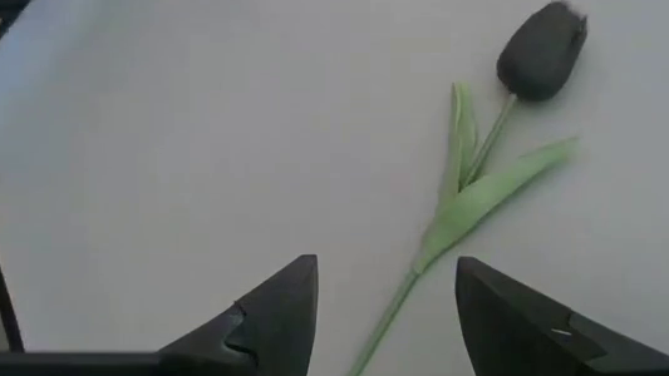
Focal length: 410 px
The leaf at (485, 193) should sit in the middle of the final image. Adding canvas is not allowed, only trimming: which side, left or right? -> left
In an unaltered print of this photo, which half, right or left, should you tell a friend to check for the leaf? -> right
